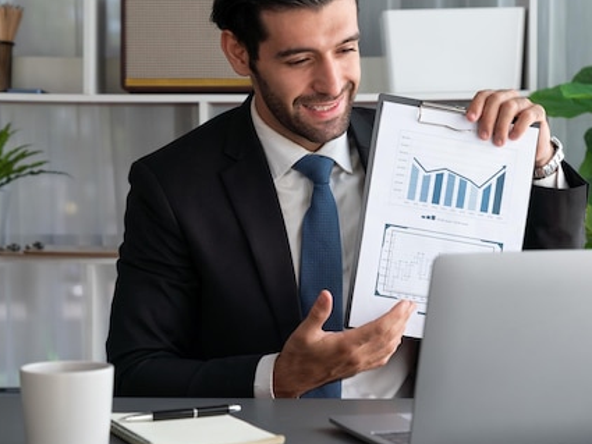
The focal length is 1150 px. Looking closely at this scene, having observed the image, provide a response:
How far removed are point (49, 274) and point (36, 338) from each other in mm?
199

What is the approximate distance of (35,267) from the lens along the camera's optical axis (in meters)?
3.54

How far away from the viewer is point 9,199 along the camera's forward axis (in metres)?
3.32

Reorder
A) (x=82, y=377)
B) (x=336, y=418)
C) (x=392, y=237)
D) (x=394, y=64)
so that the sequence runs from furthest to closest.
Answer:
(x=394, y=64), (x=392, y=237), (x=336, y=418), (x=82, y=377)

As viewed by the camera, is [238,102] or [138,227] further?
[238,102]

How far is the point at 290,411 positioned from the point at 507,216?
50 centimetres

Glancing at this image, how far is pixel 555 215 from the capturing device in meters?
1.78

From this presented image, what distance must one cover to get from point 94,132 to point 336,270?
6.15ft

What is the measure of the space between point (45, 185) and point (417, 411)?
262 centimetres

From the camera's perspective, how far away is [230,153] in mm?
1885

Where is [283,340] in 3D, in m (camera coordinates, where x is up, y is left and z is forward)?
(-0.18, 0.02, 1.79)

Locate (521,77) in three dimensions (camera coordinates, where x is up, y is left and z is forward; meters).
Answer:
(0.39, -0.61, 3.12)

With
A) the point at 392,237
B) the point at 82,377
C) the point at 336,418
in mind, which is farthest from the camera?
the point at 392,237

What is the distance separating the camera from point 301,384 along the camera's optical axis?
1.53m

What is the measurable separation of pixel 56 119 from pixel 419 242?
2124 millimetres

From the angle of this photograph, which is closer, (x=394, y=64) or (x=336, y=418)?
(x=336, y=418)

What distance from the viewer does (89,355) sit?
323 cm

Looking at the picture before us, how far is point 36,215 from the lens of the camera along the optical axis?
3516mm

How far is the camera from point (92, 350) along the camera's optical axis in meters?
3.23

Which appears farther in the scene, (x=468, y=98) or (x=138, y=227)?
(x=468, y=98)

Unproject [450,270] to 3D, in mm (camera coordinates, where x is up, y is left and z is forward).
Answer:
(-44, -139, 1039)

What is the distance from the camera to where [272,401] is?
1379 mm

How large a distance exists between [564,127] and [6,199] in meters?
1.65
